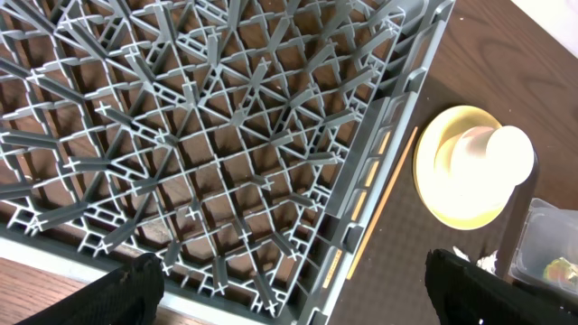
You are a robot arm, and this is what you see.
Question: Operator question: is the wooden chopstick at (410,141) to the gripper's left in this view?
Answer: Nope

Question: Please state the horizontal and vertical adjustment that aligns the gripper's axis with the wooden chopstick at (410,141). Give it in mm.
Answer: You'd move 175mm right and 88mm down.

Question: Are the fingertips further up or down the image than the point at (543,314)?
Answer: The fingertips are further up in the image.

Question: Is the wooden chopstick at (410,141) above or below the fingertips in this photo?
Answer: In the photo, the wooden chopstick at (410,141) is above the fingertips.

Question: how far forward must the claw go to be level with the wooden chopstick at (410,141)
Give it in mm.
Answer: Around 329mm forward.

